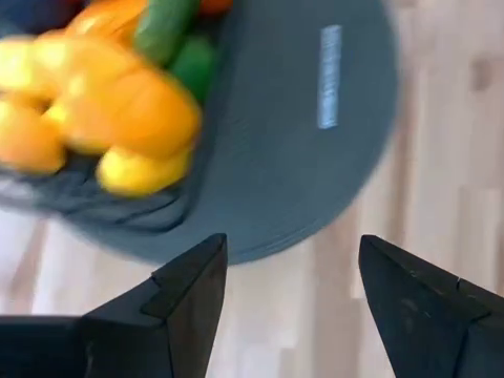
Operator: Determine the lateral and vertical displacement of the end effector required to align it with the green fruit near (193, 64) in the gripper frame. No need to be exact.
Robot: left by 7 centimetres; up by 6 centimetres
Operator: Along the approach axis only, how far from the fingertips to the green fruit near (193, 64)? No need to be exact.
Robot: approximately 17 centimetres
